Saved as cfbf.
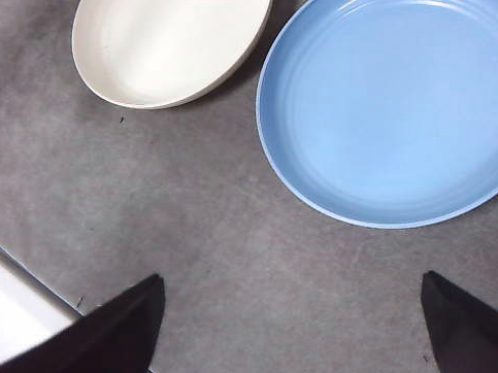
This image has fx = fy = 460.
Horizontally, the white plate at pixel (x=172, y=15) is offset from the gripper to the left.
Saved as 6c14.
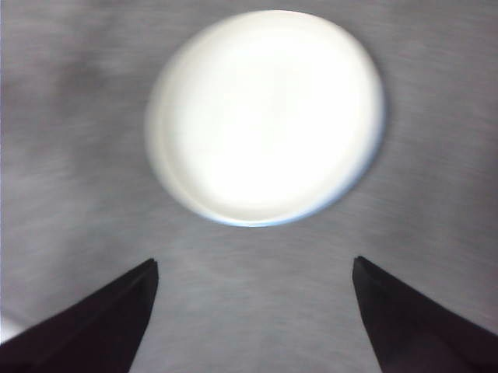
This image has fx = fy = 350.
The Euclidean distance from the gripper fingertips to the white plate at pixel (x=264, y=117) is 24 cm.
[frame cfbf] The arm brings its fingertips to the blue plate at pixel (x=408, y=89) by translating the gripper 8 cm right, 1 cm up and 23 cm forward.
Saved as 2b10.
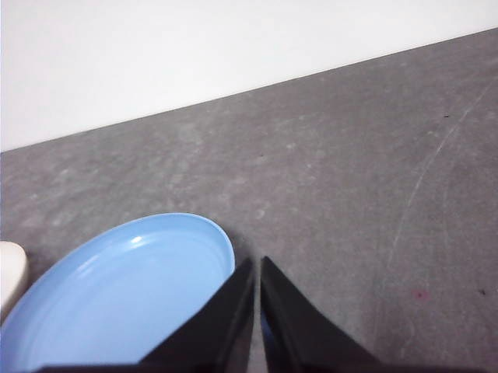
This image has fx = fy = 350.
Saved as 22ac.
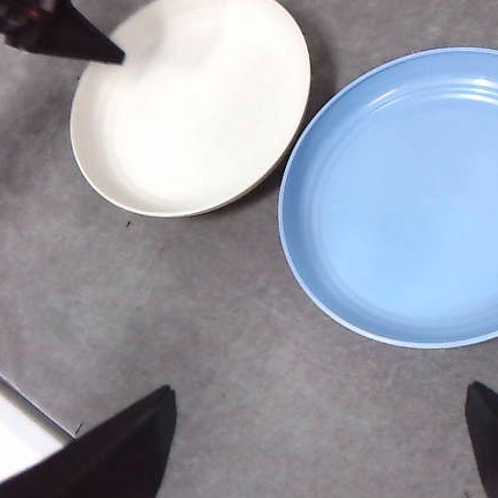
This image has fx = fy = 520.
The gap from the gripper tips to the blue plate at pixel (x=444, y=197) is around 24 cm.
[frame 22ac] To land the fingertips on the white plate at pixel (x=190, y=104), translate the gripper 11 cm left, 5 cm up and 34 cm forward.
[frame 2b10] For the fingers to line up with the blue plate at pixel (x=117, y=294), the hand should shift 12 cm left.
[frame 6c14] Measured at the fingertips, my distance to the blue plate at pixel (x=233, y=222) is 19 cm.
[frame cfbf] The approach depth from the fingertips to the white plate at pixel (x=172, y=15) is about 34 cm.
